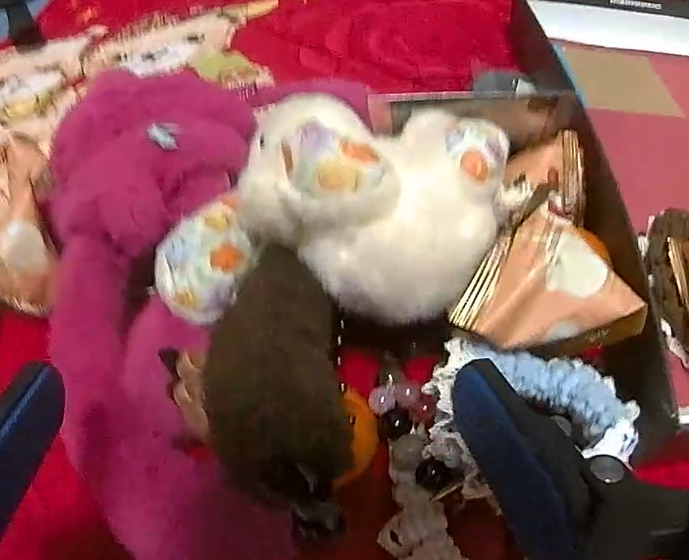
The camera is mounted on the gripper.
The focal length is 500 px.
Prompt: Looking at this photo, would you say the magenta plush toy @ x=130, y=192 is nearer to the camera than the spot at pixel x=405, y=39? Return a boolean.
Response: true

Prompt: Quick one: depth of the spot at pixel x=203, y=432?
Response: 12.9 cm

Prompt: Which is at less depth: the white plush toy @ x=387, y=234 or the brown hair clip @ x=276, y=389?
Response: the brown hair clip

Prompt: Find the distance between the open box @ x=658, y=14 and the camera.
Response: 28.9 cm

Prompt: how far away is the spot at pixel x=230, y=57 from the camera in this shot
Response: 32.9 cm

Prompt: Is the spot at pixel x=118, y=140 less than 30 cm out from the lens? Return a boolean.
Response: true

